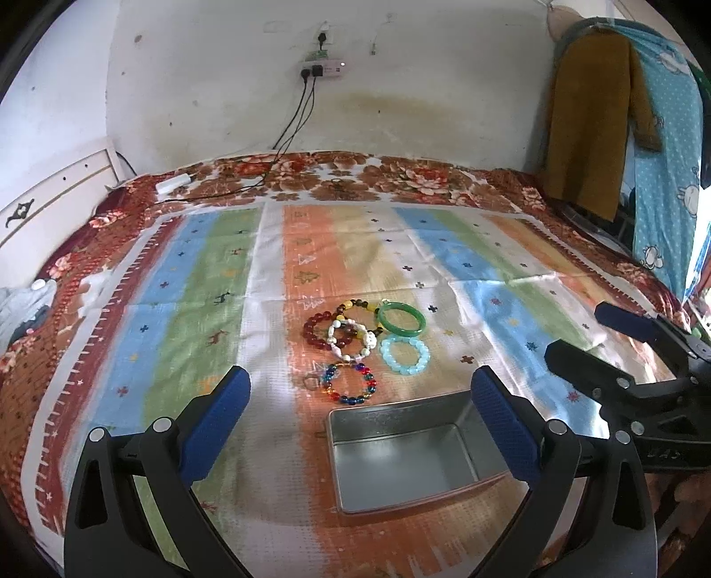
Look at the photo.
> Give the depth of the surface at (404,372) relative to the camera.
about 33.1 cm
> How far is the surface at (195,198) from me, looking through this camera?
about 74.4 cm
> The surface at (510,407) is how far from the camera?
about 7.8 cm
